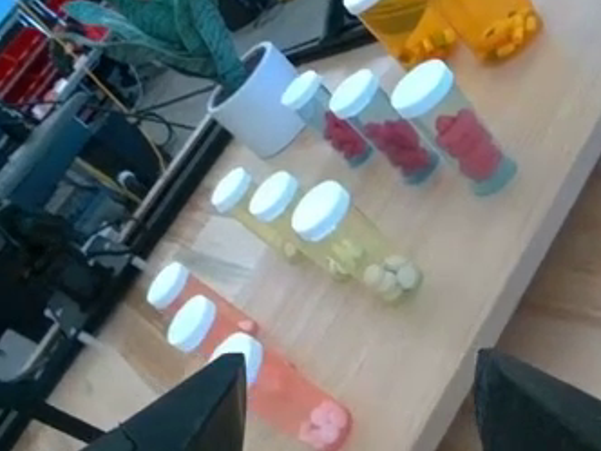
Left/right direction to push the small bottle near (290, 403) to the round white cap near (189, 326): left.
Looking at the image, the round white cap near (189, 326) is positioned relative to the small bottle near (290, 403) in this vertical direction: up.
